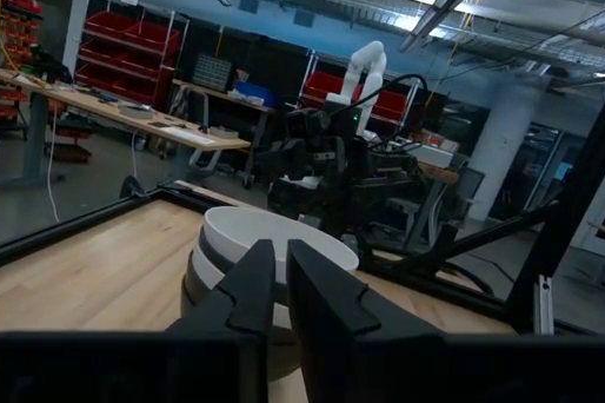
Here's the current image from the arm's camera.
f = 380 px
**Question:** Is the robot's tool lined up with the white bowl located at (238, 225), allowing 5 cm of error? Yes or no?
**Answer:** No

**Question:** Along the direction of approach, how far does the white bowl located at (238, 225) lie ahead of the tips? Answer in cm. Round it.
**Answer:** 25 cm

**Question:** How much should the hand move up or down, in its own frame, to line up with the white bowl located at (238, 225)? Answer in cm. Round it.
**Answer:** 10 cm down

